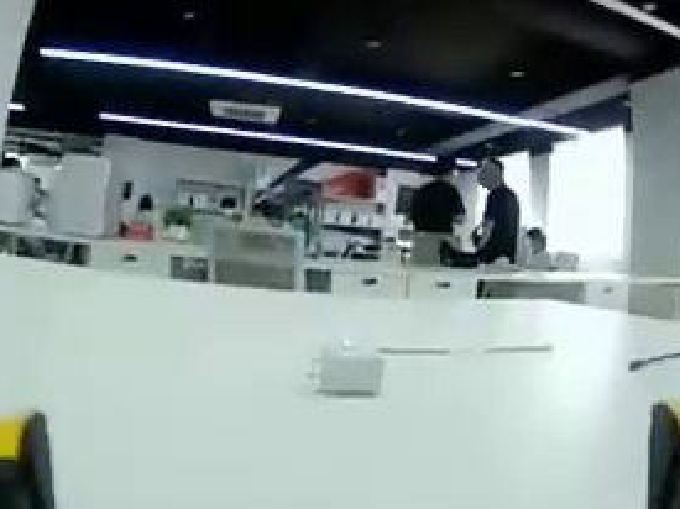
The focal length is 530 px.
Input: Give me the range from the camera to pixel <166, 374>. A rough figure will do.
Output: 0.43 metres.
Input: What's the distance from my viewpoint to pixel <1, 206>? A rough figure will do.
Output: 2.34 metres.
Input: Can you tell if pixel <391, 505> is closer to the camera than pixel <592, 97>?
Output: Yes.
